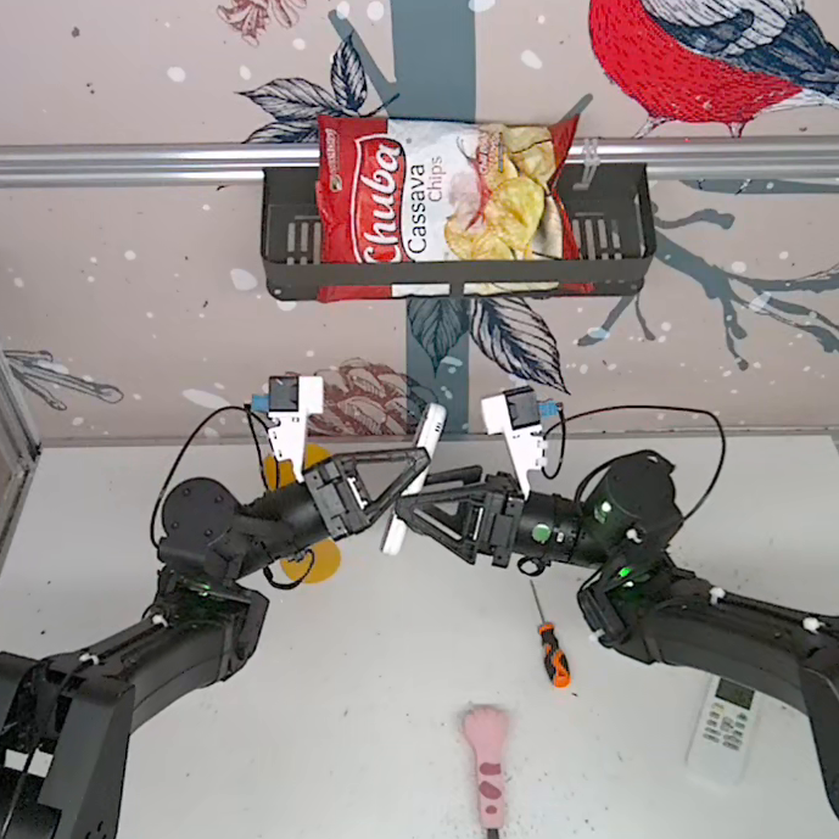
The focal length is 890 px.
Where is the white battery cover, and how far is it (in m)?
(460, 697), 0.983 m
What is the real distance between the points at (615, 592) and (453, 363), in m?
0.543
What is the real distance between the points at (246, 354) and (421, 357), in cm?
23.5
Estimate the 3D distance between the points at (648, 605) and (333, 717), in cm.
41.0
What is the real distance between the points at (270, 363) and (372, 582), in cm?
34.0
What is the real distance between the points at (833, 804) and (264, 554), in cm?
45.4
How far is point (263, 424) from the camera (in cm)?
75.4
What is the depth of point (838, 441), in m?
1.246
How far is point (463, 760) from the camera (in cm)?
93.3
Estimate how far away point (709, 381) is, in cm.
122.4
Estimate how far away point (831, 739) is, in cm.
53.2
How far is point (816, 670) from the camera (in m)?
0.523
